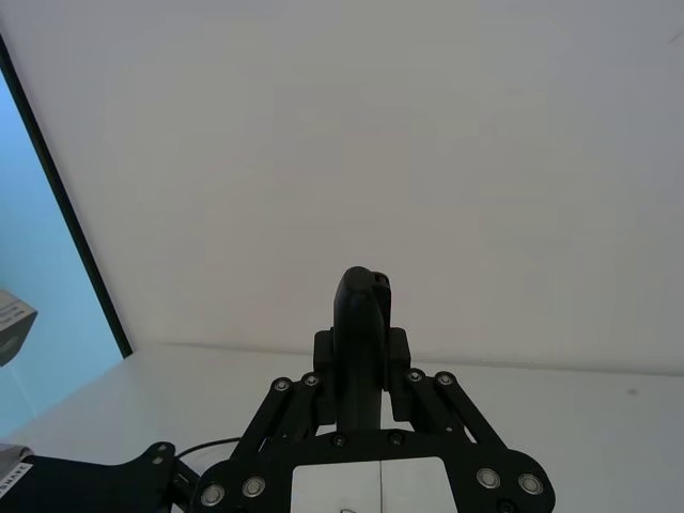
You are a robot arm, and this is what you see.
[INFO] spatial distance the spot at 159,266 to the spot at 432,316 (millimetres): 491
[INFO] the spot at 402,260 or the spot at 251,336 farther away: spot at 251,336
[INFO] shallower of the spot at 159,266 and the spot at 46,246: spot at 159,266
